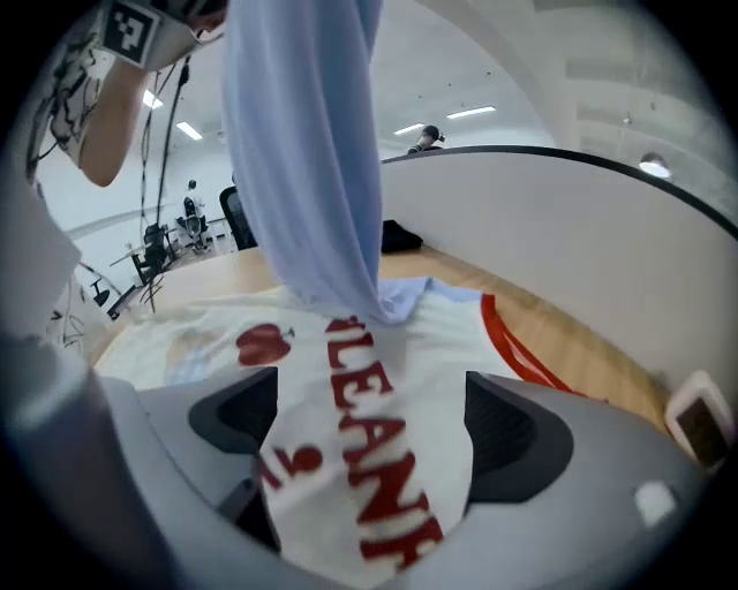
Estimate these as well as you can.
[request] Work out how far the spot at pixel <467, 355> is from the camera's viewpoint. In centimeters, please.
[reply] Approximately 15.2 centimeters.
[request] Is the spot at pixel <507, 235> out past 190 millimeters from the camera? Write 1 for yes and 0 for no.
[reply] 1
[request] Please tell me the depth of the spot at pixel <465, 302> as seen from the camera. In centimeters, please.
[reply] The camera is 22.3 centimeters from the spot at pixel <465, 302>.
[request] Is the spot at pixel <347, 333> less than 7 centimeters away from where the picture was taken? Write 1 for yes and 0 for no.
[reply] 0
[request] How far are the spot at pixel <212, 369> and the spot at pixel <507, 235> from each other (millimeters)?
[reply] My estimate is 465 millimeters.
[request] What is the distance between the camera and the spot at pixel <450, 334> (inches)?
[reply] The depth is 7.0 inches.
